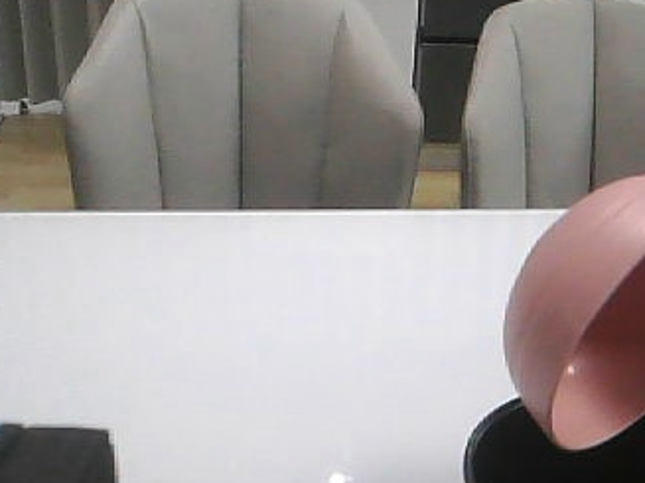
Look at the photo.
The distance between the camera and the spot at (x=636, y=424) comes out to 487mm.
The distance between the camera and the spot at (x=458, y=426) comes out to 615mm.
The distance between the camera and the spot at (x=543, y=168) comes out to 1435mm.
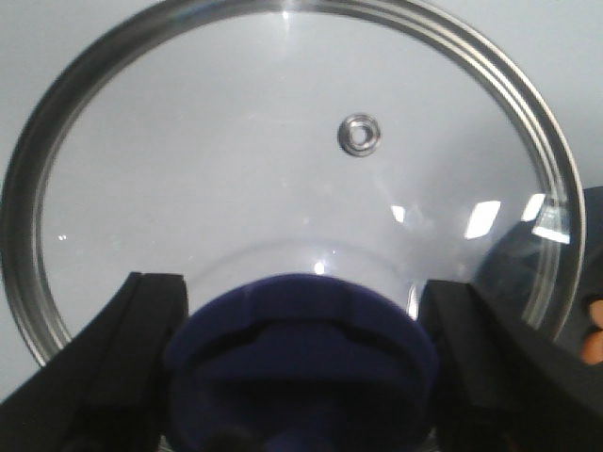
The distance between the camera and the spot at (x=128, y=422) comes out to 73mm.
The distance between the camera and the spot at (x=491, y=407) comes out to 76mm.
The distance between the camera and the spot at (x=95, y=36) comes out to 255mm.
